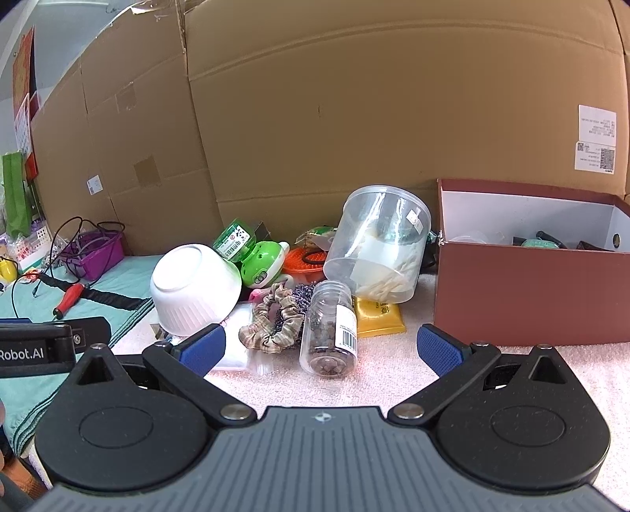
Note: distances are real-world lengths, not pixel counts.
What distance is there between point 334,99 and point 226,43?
187 millimetres

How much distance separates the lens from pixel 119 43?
35.3 centimetres

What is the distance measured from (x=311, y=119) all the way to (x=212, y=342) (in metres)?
0.320

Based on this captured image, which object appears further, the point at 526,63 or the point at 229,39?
the point at 229,39

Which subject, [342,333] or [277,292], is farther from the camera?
[277,292]

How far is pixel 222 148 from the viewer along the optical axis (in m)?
0.406

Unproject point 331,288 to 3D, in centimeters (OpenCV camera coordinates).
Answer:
(1.1, 3.0, 25.6)

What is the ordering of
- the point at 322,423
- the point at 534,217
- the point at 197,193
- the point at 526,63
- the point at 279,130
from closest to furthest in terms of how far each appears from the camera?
the point at 322,423
the point at 526,63
the point at 534,217
the point at 279,130
the point at 197,193

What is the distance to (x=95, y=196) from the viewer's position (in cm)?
55.9

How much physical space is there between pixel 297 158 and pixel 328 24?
188 mm

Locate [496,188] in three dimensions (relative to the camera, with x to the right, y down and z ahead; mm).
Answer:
(219, -80, 305)

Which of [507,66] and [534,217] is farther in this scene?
[534,217]

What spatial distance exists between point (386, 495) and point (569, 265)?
0.692 ft

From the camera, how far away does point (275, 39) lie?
0.306 m

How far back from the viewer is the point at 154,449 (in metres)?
0.038

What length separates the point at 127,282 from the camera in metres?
0.461

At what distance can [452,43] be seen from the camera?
0.805ft

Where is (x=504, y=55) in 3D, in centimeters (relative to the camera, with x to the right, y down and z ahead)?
(21.6, -23.1, 22.7)

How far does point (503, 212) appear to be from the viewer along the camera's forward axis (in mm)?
304

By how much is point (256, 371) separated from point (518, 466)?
9.48 inches

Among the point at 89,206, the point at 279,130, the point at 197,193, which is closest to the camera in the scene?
the point at 279,130

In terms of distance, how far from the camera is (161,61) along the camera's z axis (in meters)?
0.358

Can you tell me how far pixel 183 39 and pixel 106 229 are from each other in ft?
1.620
